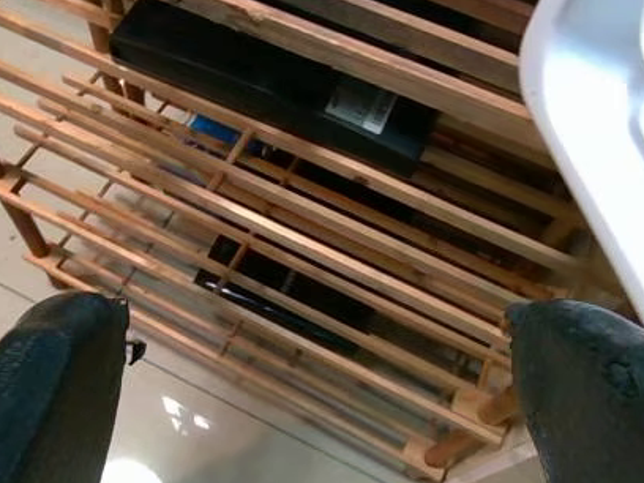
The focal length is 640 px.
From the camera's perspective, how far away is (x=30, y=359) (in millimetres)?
69

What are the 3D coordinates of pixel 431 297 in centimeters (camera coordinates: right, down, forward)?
(7.7, 4.0, 46.1)

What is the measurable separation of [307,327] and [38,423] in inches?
26.13

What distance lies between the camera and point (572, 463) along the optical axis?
86mm

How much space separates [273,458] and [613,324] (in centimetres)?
75.6

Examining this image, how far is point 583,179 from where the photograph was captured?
7.09 inches

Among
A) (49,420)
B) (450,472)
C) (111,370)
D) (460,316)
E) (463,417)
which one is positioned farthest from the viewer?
(450,472)

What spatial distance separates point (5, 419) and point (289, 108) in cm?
42.3

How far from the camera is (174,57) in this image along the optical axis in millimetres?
487

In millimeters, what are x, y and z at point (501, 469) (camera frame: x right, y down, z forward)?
(172, 220, 624)

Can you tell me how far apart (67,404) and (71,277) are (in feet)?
2.615

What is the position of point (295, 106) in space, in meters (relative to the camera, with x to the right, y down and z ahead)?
(-0.019, -0.098, 0.464)

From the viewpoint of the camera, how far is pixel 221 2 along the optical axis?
0.299 m

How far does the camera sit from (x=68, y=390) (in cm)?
6.9

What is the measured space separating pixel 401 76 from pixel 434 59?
2.4 cm

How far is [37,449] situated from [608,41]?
0.179 metres

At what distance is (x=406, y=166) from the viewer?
1.483 feet

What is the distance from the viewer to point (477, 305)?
462mm

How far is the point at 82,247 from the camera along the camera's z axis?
83.9 cm

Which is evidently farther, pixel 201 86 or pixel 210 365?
pixel 210 365

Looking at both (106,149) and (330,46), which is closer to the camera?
(330,46)

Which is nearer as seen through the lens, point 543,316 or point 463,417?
point 543,316

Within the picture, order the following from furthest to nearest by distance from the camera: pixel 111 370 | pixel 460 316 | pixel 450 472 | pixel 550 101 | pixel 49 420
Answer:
pixel 450 472 → pixel 460 316 → pixel 550 101 → pixel 111 370 → pixel 49 420
